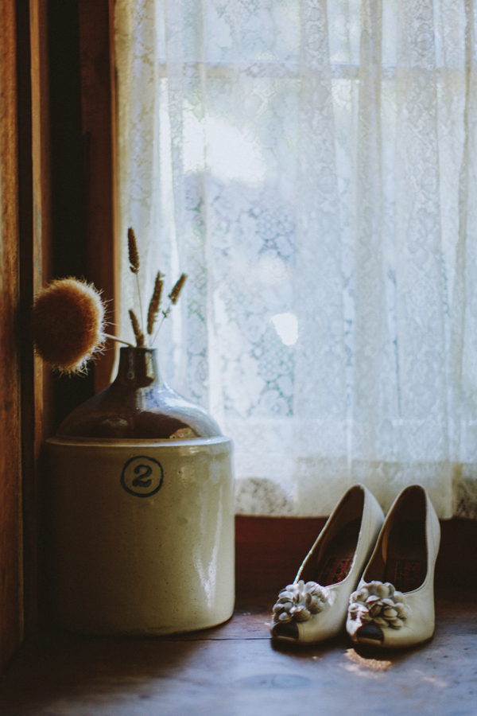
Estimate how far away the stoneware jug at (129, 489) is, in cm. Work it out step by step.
Edges: (136, 347), (145, 633)
True size across the line of sight ≈ 37.4 cm
Size in pixels = √((145 − 136)² + (633 − 347)²) = 286 px
Focal length ≈ 560 px
Depth = focal length × true size ÷ size in pixels = 560 × 37.4 ÷ 286 = 73.2 cm
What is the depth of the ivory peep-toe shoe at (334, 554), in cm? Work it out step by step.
Edges: (371, 493), (275, 639)
True size across the line of sight ≈ 25.4 cm
Size in pixels = √((371 − 275)² + (639 − 493)²) = 175 px
Depth = focal length × true size ÷ size in pixels = 560 × 25.4 ÷ 175 = 81.3 cm
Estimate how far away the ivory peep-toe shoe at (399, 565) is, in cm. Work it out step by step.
Edges: (408, 486), (398, 647)
True size across the line of sight ≈ 23.1 cm
Size in pixels = √((408 − 398)² + (647 − 486)²) = 161 px
Depth = focal length × true size ÷ size in pixels = 560 × 23.1 ÷ 161 = 80.3 cm
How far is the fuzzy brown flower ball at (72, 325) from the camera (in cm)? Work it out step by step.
Edges: (69, 277), (69, 373)
True size across the line of sight ≈ 12.3 cm
Size in pixels = 373 − 277 = 96 px
Depth = focal length × true size ÷ size in pixels = 560 × 12.3 ÷ 96 = 71.8 cm
